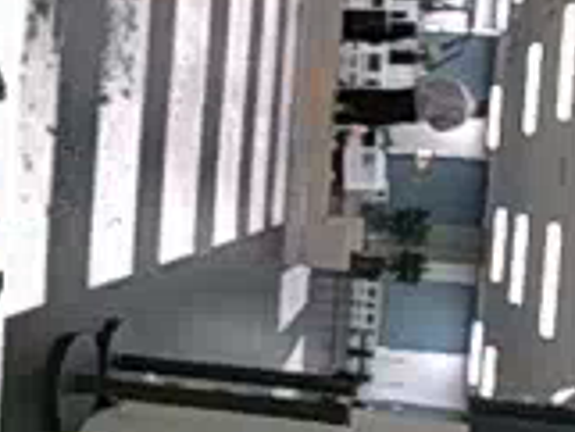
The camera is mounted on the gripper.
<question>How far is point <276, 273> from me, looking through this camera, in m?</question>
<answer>5.920 metres</answer>
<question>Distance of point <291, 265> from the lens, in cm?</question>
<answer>642.5 centimetres</answer>
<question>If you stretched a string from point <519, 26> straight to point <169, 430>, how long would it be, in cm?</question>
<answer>765.9 centimetres</answer>
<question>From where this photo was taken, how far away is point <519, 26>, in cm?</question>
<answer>889.6 centimetres</answer>
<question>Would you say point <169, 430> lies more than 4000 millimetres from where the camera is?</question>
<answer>No</answer>
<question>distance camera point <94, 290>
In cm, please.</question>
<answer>250.3 centimetres</answer>
